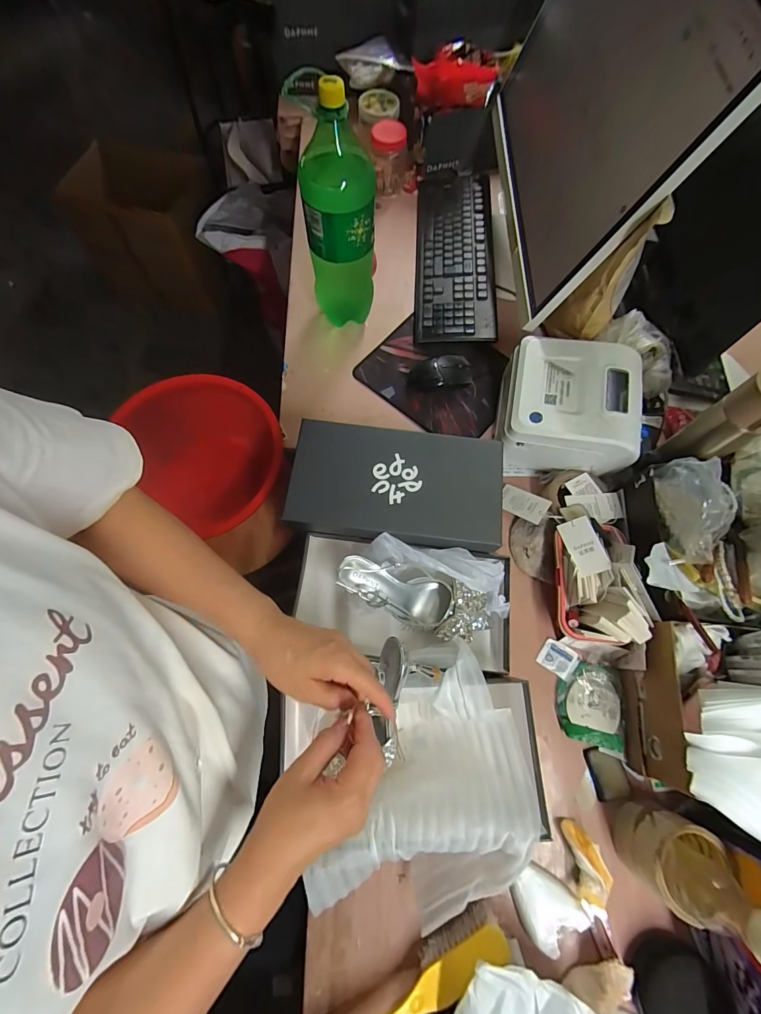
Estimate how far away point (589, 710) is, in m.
0.518
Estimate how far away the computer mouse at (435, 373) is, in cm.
71.0
